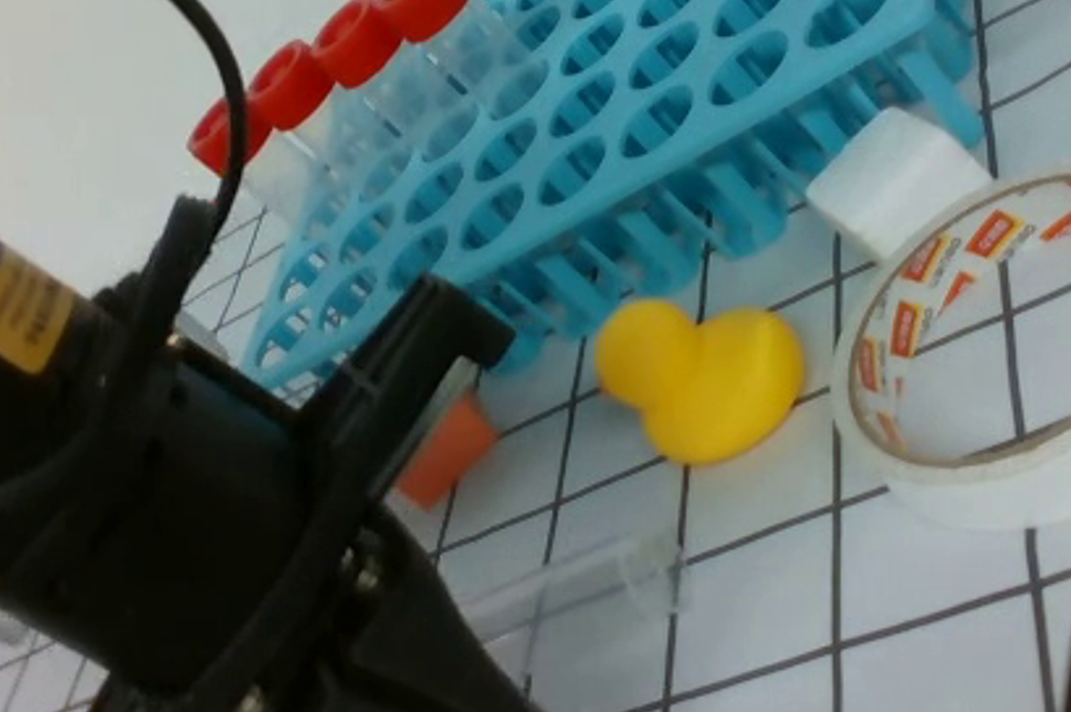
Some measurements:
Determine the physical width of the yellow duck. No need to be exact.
The width of the yellow duck is 0.04 metres.

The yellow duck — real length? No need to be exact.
Judging from the image, the yellow duck is about 0.05 metres long.

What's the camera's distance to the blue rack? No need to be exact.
The image puts the blue rack at a depth of 0.44 metres.

